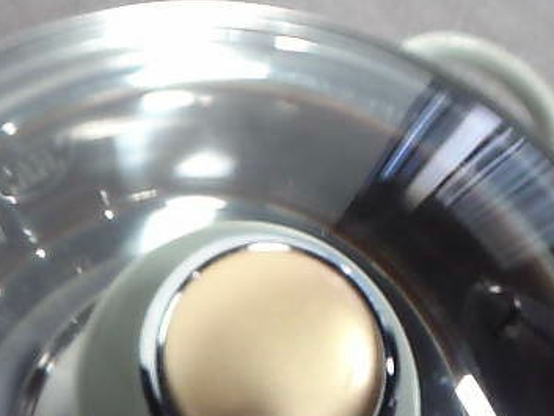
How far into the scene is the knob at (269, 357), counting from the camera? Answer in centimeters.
12.8 centimetres.
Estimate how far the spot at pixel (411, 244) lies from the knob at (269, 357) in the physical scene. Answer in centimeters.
12.9 centimetres.
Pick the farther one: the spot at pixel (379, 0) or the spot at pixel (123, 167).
The spot at pixel (379, 0).
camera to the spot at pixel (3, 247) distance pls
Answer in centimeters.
20.9 centimetres.
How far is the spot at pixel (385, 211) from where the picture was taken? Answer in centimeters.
24.5 centimetres.
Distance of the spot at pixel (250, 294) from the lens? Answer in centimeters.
13.3 centimetres.
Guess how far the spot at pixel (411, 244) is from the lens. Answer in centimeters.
24.7 centimetres.
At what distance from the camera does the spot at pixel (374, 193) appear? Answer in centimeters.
24.3 centimetres.
